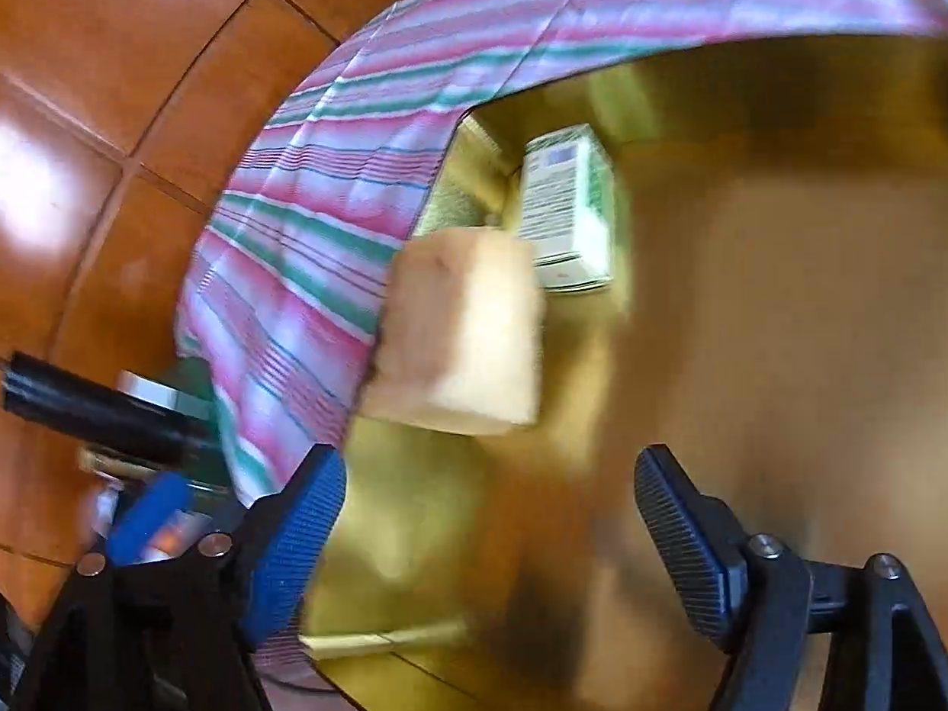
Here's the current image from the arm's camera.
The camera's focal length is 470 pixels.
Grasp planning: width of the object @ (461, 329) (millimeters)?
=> about 65 mm
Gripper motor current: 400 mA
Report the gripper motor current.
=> 400 mA
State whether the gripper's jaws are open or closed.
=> The gripper's jaws are open, with a wide gap between them.
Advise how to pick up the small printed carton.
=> Grip it gently by its opposite sides so that the carton isn't crushed.
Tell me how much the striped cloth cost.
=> I can't tell what the cloth cost from a photo.
